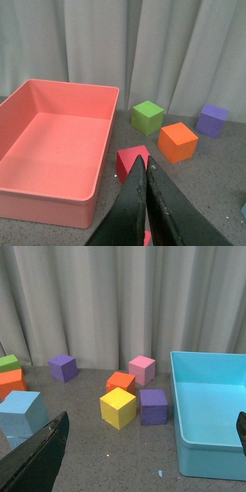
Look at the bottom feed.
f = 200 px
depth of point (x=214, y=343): 64.4 cm
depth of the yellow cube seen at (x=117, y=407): 43.7 cm
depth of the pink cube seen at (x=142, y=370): 59.7 cm
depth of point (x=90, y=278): 56.8 cm
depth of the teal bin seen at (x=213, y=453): 31.3 cm
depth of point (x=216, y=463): 32.7 cm
